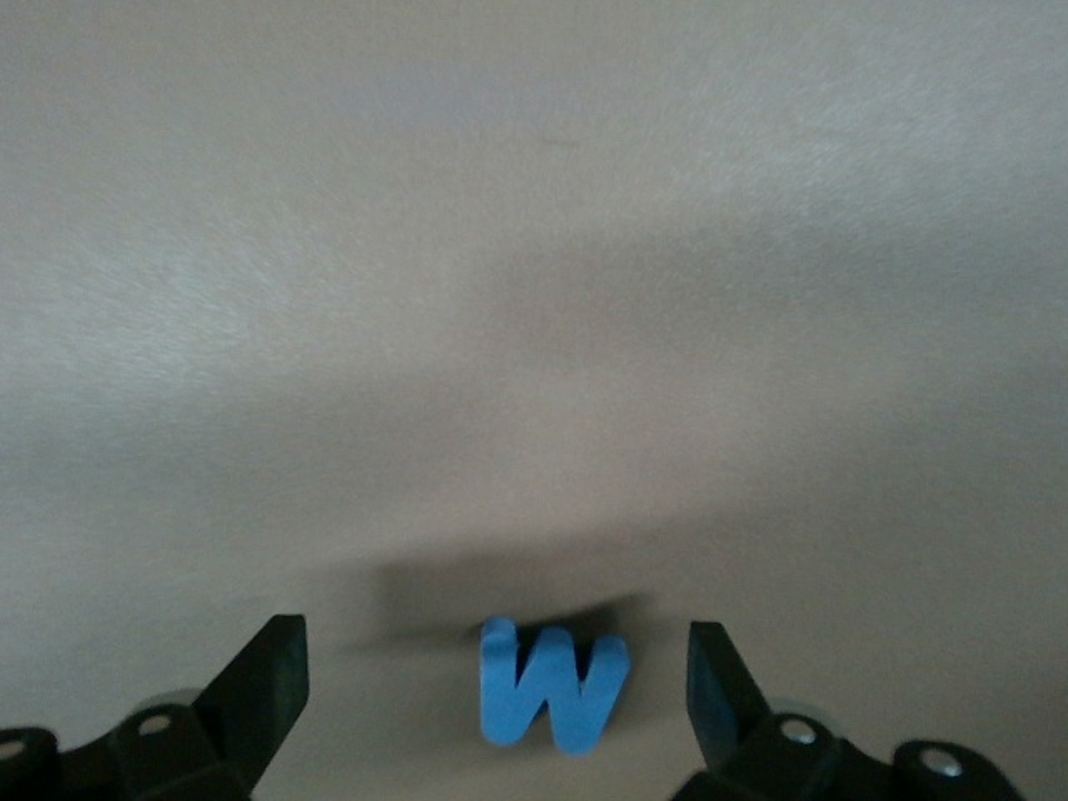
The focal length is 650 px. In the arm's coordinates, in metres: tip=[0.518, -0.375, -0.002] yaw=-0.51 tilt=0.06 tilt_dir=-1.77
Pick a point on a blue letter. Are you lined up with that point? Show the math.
Blue letter: pixel (579, 705)
Going straight down, the gripper lands at: (498, 652)
Offset right in the image ≈ 0.020 m
Offset up in the image ≈ -0.015 m
Image right, in the arm's axes = (cos(yaw), sin(yaw)) = (cos(-0.51), sin(-0.51)) = (0.873, -0.488)
Image up, in the arm's axes = (-sin(yaw), cos(yaw)) = (0.488, 0.873)
Move = offset right × image right + offset up × image up = 0.020 × (0.873, -0.488) + (-0.015) × (0.488, 0.873) = (0.010, -0.023) m
New position = tip + move = (0.518, -0.375) + (0.010, -0.023) = (0.528, -0.398) m
Distance to move = √(0.010² + (-0.023)²) = 0.025 m
Lined up (within 0.02 m)? 0.025 ≥ 0.02, so no
